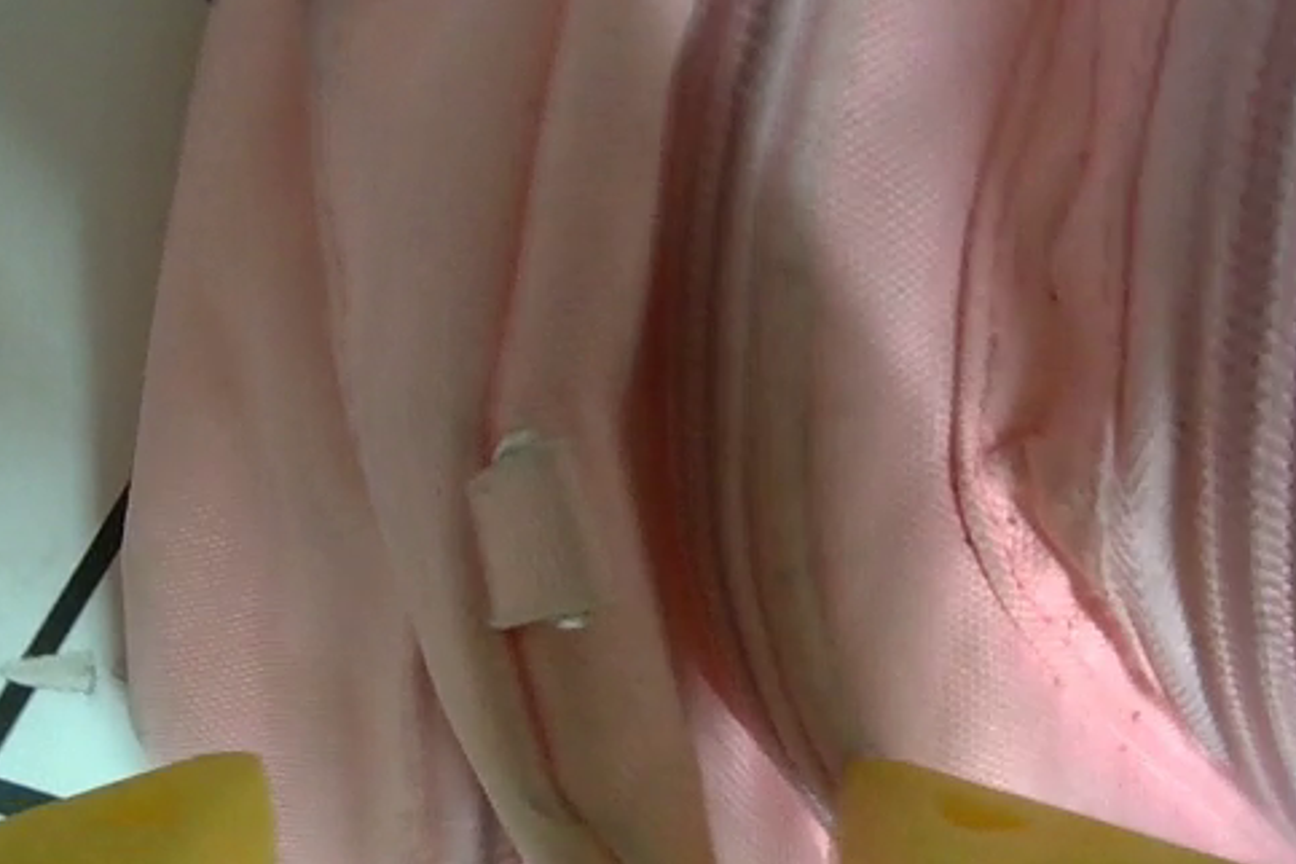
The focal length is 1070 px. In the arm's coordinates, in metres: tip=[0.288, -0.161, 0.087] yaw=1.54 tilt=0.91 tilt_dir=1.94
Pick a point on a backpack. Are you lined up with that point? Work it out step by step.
Backpack: pixel (776, 283)
Spot straight below the gripper: (553, 811)
Offset right in the image: about 0.016 m
Offset up in the image: about 0.047 m
Image right, in the arm's axes = (cos(yaw), sin(yaw)) = (cos(1.54), sin(1.54)) = (0.031, 1.000)
Image up, in the arm's axes = (-sin(yaw), cos(yaw)) = (-1.000, 0.031)
Move = offset right * image right + offset up * image up = 0.016 * (0.031, 1.000) + 0.047 * (-1.000, 0.031) = (-0.047, 0.017) m
New position = tip + move = (0.288, -0.161) + (-0.047, 0.017) = (0.241, -0.144) m
Length of the move = sqrt((-0.047)^2 + 0.017^2) = 0.050 m
Lined up (within 0.02 m)? 0.050 >= 0.02, so no
